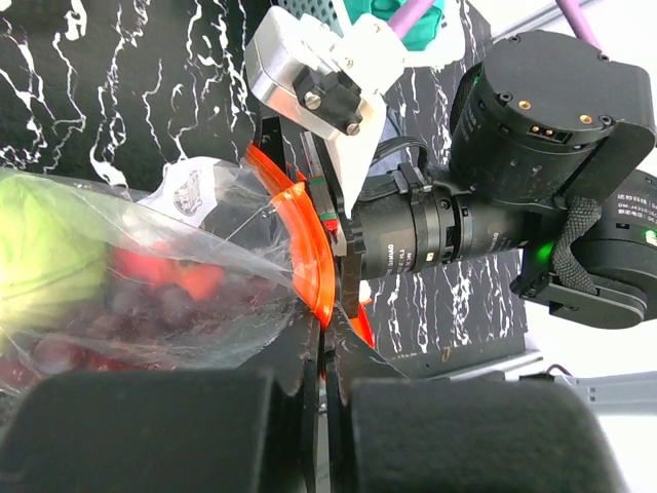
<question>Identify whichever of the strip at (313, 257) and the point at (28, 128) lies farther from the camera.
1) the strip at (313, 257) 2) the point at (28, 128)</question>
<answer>2</answer>
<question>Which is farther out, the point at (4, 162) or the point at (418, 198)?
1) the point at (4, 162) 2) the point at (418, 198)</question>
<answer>1</answer>
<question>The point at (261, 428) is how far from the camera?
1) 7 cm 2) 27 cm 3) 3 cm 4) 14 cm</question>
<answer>3</answer>
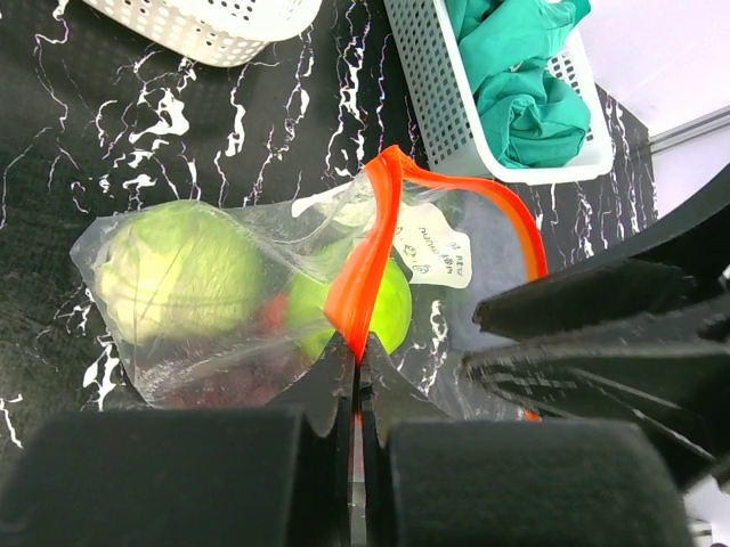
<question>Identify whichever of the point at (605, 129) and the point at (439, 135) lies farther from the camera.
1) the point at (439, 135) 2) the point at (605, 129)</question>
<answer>2</answer>
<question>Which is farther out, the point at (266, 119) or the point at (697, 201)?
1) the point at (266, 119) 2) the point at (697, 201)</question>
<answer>1</answer>
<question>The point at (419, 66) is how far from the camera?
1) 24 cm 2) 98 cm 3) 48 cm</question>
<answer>3</answer>
